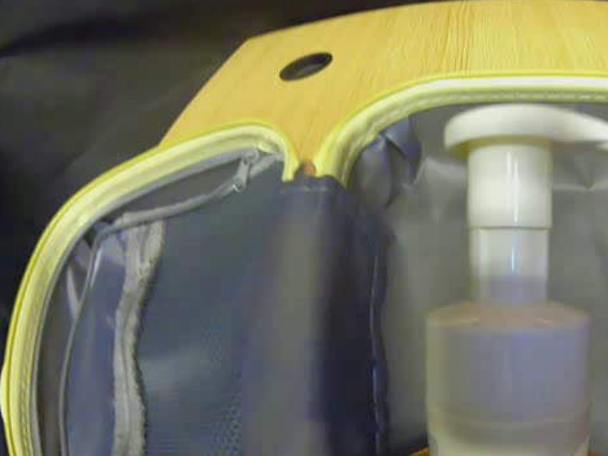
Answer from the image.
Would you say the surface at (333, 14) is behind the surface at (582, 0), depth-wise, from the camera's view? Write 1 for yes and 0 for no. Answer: 1
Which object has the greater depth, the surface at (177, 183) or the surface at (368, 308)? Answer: the surface at (177, 183)
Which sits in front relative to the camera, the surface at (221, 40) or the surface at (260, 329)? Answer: the surface at (260, 329)
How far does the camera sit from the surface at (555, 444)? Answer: 7.3 centimetres
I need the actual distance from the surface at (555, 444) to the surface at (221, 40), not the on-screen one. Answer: 64.1 centimetres
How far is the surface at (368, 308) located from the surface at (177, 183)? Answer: 17.3 centimetres
